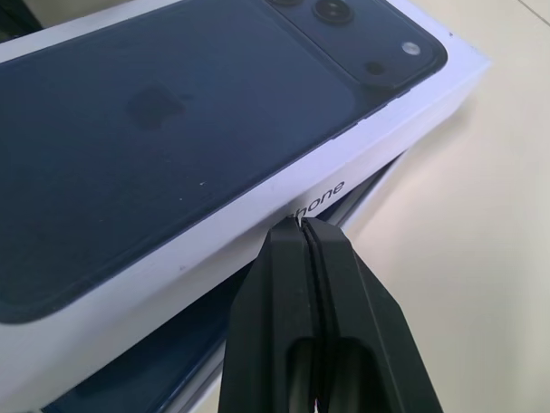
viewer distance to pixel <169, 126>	9.5cm
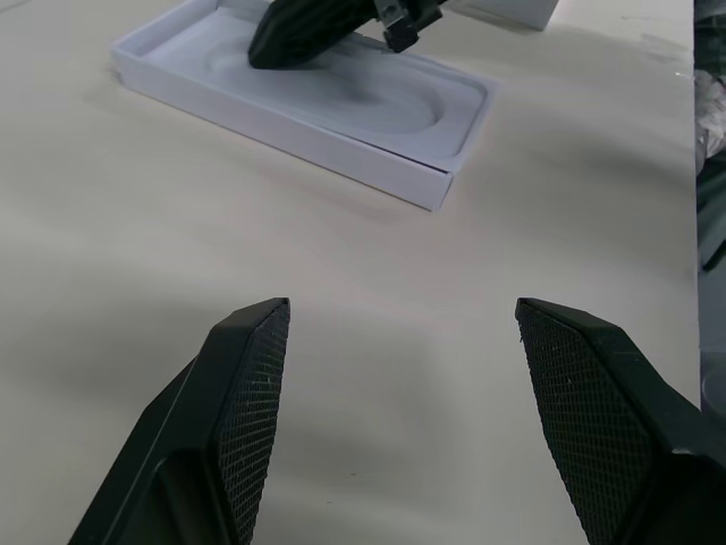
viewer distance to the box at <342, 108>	22.7cm
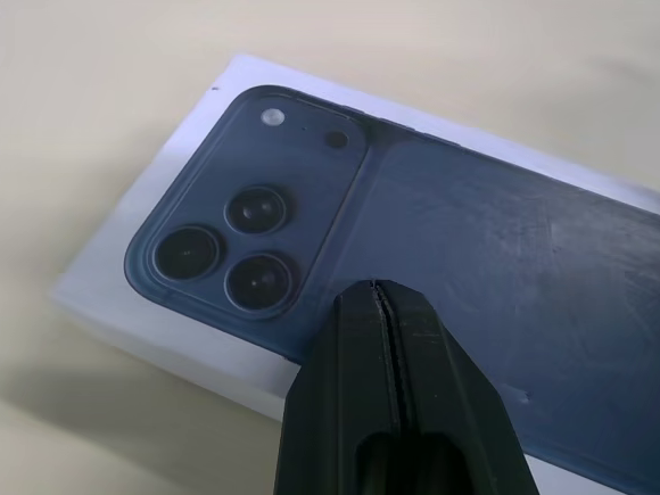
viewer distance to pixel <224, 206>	10.8cm
